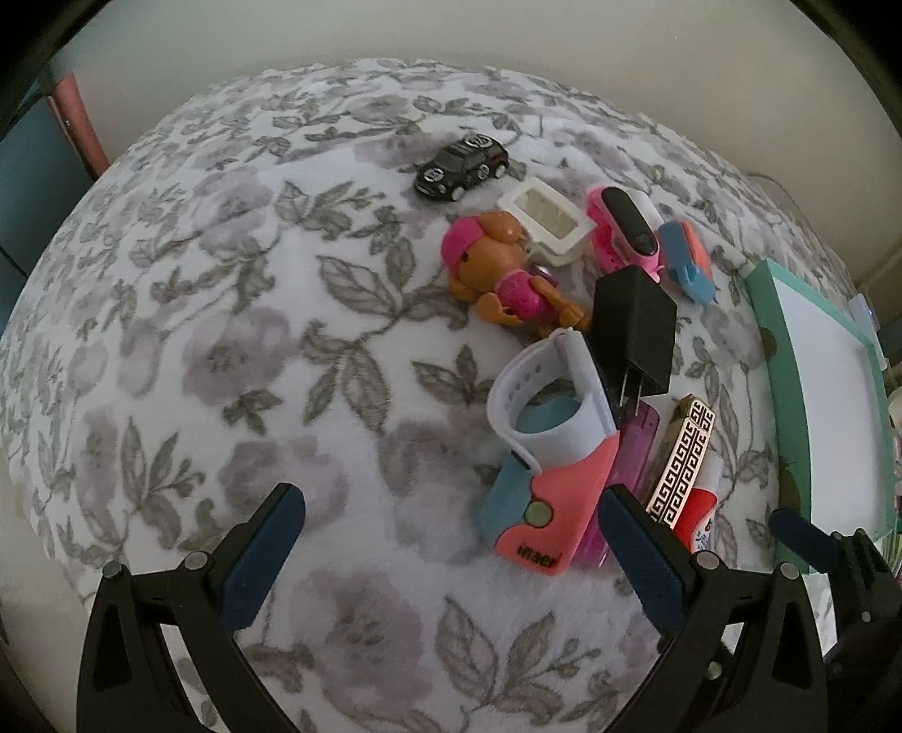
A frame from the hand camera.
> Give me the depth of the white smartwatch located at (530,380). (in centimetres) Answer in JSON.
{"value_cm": 15.1}
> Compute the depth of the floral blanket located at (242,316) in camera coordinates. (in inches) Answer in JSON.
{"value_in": 6.5}
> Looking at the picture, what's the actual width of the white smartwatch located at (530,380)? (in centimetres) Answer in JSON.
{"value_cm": 3.9}
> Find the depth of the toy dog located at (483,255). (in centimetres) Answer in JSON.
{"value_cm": 14.2}
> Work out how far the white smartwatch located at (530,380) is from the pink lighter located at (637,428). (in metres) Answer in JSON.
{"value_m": 0.056}
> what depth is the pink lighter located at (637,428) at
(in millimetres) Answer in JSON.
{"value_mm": 143}
